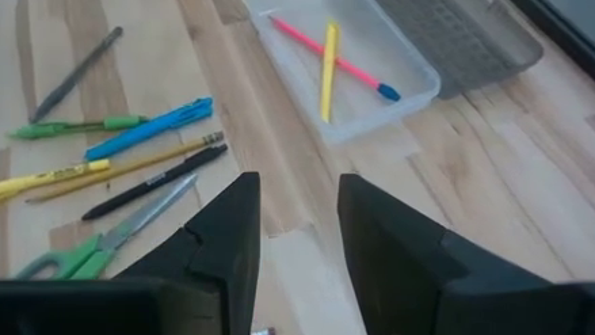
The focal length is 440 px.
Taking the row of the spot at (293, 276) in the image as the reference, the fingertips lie above it.
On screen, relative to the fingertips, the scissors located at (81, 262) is lower.
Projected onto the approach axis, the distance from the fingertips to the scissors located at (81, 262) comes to 7.9 inches.
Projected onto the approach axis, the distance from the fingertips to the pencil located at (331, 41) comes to 15.8 inches.
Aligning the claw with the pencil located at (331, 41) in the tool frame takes 2.9 inches right and 1.7 inches down.
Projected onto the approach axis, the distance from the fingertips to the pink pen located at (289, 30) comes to 16.7 inches.
